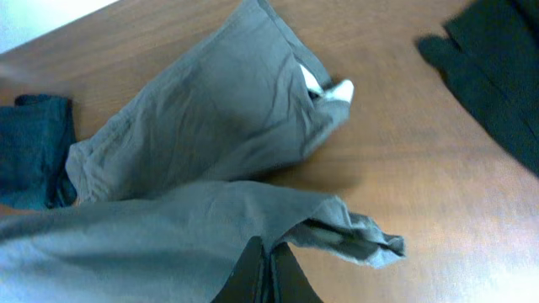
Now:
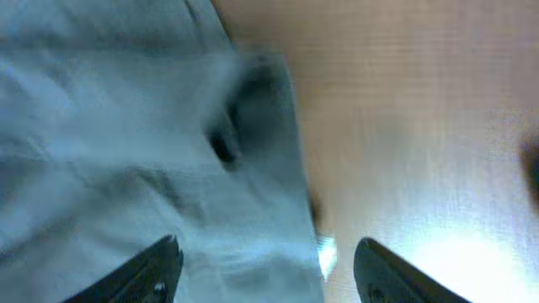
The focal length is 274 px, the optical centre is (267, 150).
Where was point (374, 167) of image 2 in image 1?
[356, 66]
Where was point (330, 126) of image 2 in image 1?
[335, 55]
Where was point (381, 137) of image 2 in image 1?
[357, 53]
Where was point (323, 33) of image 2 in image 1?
[327, 23]
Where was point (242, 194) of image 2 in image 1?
[301, 93]
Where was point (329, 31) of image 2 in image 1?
[329, 21]
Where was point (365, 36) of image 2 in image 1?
[343, 20]
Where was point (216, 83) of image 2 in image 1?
[285, 51]
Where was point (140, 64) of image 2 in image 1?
[252, 52]
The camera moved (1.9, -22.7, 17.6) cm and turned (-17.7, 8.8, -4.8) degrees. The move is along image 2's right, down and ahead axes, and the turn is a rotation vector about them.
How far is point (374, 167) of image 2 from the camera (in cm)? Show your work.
Same point in image 1: (356, 66)
Lens distortion: small
With the camera's turn undone = (356, 66) rotated by (17.7, -8.8, 4.8) degrees = (332, -26)
Shift in y = -26 - 167 = -193 px
Pixels from centre = -26 - 150 = -176 px
Depth = (focal length * move down - pixels from centre * move ahead) / shift = (274 * (-22.7) - (-176) * 17.6) / (-193) = (-6219.8 - (-3097.6)) / (-193) = -3122.2 / (-193) = 16.2 cm
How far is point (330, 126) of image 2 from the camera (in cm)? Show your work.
Same point in image 1: (335, 55)
Lens distortion: small
With the camera's turn undone = (335, 55) rotated by (17.7, -8.8, 4.8) degrees = (312, -44)
Shift in y = -44 - 126 = -170 px
Pixels from centre = -44 - 150 = -194 px
Depth = (focal length * move down - pixels from centre * move ahead) / shift = (274 * (-22.7) - (-194) * 17.6) / (-170) = (-6219.8 - (-3414.4)) / (-170) = -2805.4 / (-170) = 16.5 cm
